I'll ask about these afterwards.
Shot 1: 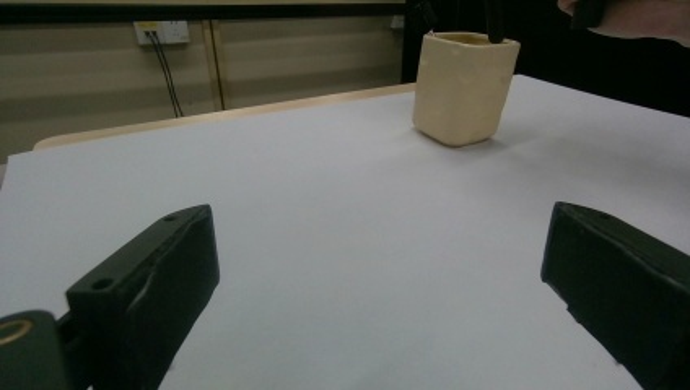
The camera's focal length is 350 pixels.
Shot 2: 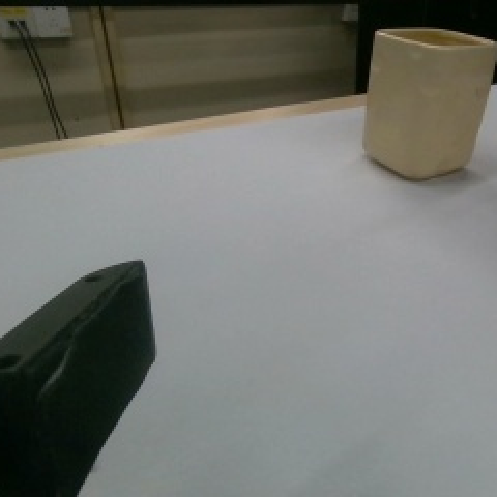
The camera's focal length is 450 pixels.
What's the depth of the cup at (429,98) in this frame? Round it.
Around 13 inches

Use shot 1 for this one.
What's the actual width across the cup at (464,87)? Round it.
Around 4 inches

